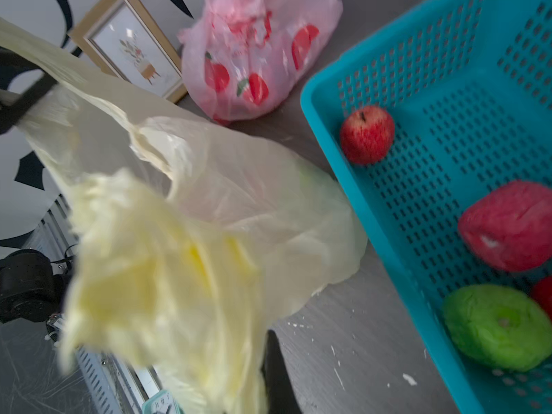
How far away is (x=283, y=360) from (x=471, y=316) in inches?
8.40

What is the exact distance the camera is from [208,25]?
0.35 meters

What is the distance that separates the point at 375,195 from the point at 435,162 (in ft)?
0.27

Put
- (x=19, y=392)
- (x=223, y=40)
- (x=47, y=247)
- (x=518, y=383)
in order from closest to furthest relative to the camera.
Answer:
(x=518, y=383)
(x=223, y=40)
(x=19, y=392)
(x=47, y=247)

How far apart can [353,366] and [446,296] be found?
0.412 feet

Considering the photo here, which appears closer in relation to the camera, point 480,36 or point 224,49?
point 480,36

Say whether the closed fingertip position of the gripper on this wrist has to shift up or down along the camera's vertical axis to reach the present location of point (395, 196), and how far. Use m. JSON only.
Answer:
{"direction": "up", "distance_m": 0.063}

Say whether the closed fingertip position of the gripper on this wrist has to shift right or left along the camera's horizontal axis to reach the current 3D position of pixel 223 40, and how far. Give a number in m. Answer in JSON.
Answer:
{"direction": "left", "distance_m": 0.077}

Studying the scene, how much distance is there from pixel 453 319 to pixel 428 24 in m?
0.28

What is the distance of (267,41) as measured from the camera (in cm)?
33.2

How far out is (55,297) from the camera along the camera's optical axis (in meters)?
0.36

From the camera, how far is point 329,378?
0.913 feet

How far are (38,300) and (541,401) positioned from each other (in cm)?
58.5

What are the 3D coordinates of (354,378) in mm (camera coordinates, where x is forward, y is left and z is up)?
(270, -90, -184)

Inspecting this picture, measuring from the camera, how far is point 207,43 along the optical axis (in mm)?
356

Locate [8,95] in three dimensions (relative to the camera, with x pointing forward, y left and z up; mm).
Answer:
(198, 241, 93)

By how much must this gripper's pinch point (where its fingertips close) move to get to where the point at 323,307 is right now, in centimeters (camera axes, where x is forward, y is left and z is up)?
(21.0, -6.4, -7.2)

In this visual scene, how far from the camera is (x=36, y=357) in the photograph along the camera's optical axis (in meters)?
0.44

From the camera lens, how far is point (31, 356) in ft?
1.48

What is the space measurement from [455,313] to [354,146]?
0.19 m

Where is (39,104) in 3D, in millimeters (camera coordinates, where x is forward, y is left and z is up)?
(215, 229, 93)

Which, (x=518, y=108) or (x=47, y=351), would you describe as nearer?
(x=518, y=108)

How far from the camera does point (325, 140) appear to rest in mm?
256

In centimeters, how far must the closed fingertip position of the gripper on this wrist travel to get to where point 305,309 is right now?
23.4

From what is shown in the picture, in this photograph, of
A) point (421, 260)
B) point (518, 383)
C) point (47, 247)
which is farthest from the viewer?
point (47, 247)

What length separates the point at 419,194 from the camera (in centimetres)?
30.0

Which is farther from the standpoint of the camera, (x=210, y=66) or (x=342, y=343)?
(x=210, y=66)
